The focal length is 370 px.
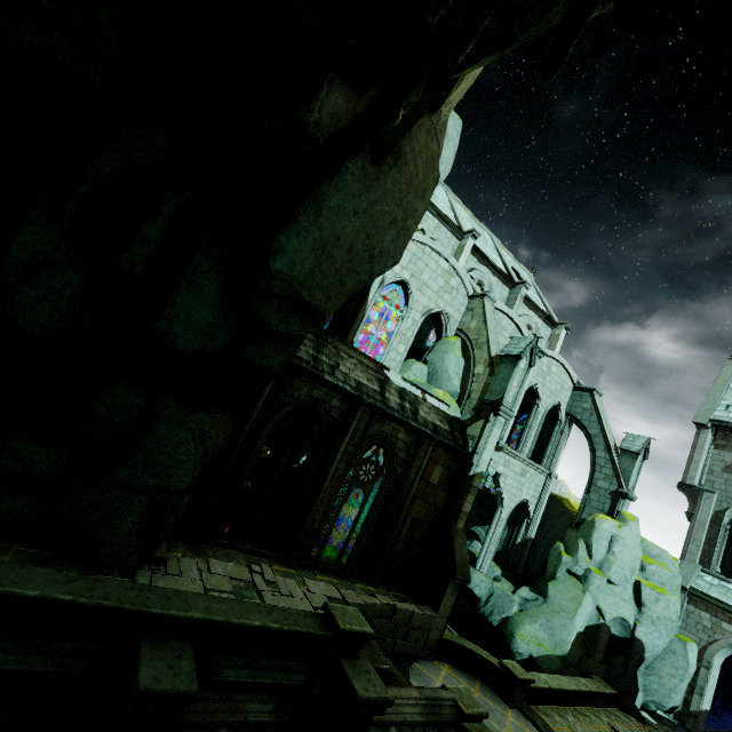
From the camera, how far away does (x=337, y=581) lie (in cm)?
1206

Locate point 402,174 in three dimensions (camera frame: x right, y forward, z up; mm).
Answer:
(883, 8969, 4695)

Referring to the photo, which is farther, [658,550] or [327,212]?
[658,550]

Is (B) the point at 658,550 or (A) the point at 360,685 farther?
(B) the point at 658,550

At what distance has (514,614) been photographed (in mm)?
19438

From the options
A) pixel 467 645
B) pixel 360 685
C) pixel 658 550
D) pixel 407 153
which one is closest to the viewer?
pixel 360 685

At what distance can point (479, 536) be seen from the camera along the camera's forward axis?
1029 inches

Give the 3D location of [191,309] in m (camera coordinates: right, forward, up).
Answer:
(-3.56, 7.46, 1.15)

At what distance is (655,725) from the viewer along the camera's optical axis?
660 inches

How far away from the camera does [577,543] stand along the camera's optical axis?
19672 mm

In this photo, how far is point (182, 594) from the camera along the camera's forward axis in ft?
21.9

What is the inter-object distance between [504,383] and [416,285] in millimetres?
6520

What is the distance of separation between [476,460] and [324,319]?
9.25 m

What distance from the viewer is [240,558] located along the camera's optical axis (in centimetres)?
1052

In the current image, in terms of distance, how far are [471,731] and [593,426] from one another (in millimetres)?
19421

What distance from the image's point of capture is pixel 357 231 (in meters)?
8.88

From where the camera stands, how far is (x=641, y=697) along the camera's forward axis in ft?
57.7

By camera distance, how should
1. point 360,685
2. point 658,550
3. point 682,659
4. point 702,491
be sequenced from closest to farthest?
1. point 360,685
2. point 682,659
3. point 658,550
4. point 702,491

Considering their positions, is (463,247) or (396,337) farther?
(463,247)

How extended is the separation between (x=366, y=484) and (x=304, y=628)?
5949 mm

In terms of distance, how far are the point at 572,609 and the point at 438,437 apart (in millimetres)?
12137

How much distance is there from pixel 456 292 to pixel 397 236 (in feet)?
34.4

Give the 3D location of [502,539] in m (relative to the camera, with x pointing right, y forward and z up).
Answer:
(9.27, 24.83, -11.75)
